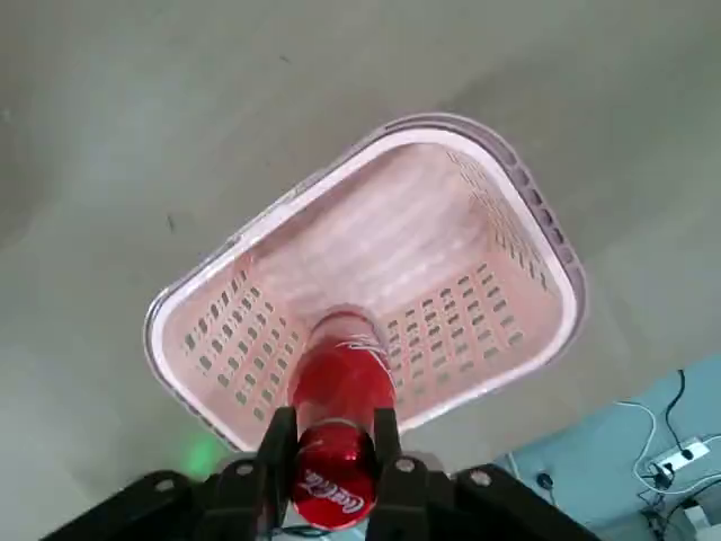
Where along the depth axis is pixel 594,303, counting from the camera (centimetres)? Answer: 48.9
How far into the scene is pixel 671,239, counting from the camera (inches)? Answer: 17.7
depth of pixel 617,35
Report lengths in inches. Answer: 14.4
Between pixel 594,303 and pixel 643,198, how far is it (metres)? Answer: 0.125
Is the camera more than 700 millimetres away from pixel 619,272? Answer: no
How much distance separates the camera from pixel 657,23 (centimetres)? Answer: 36.0
